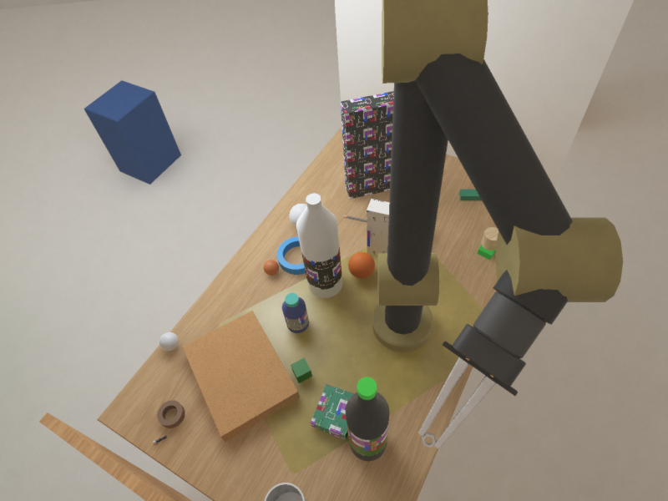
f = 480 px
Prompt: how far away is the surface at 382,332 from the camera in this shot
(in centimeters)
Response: 107.8

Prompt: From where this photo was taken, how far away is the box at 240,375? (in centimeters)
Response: 103.8

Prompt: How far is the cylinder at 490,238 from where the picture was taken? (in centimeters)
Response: 118.4

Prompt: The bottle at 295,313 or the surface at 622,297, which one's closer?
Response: bottle at 295,313

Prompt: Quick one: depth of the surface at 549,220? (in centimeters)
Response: 55.8

